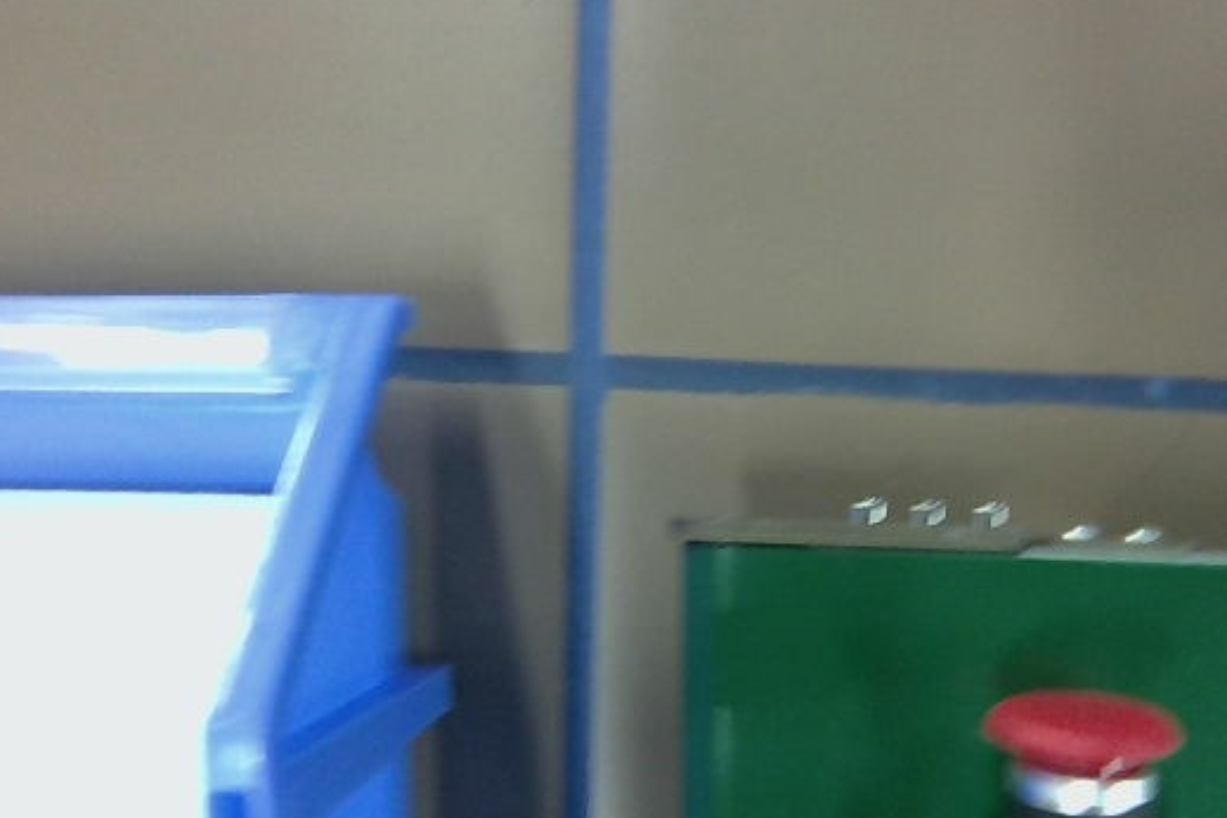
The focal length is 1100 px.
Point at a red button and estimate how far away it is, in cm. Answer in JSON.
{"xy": [1083, 734], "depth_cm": 26.1}
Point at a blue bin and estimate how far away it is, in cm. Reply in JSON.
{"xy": [228, 407], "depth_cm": 28.8}
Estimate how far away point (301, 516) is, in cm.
24.1
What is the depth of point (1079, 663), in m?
0.28
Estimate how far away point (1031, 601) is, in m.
0.28
